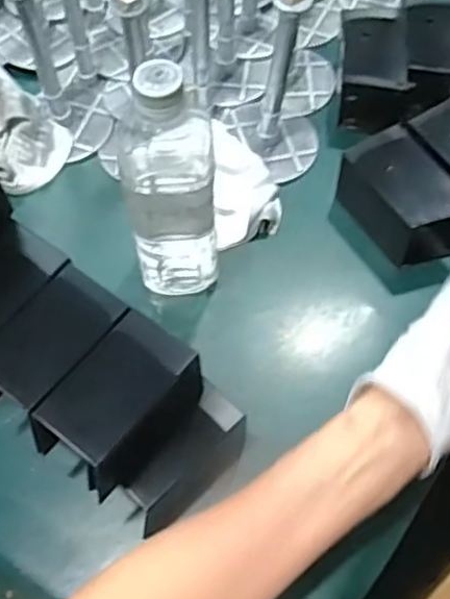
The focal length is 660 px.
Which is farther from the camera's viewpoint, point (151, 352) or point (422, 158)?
point (422, 158)

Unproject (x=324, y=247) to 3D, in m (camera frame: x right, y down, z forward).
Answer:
(0.086, -0.043, 0.589)

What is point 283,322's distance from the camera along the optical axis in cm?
55.6

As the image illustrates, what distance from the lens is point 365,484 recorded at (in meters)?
0.38

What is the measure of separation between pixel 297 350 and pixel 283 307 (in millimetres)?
41

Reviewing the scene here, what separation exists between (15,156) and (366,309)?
343 millimetres

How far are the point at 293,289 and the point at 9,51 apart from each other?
40.3cm

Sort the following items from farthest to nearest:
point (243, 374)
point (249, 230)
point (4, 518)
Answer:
point (249, 230) > point (243, 374) > point (4, 518)

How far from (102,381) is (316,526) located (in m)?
0.15

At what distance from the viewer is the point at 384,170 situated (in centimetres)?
56.2

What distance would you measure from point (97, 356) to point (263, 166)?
0.29 meters

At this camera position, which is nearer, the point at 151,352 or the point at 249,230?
the point at 151,352

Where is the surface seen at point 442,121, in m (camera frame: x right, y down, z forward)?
(0.179, -0.145, 0.583)

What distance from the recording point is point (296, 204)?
0.61 m

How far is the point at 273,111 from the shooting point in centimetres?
60.2

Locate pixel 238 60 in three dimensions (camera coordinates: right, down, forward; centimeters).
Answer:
(1.2, -23.2, 69.1)

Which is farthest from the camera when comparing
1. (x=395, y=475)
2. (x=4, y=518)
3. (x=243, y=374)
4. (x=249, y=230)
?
(x=249, y=230)

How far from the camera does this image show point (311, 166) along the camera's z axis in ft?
2.07

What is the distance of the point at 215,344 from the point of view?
1.776 ft

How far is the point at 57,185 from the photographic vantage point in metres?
0.64

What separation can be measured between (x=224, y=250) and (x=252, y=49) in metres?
0.24

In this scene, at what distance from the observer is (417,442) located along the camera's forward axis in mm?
386
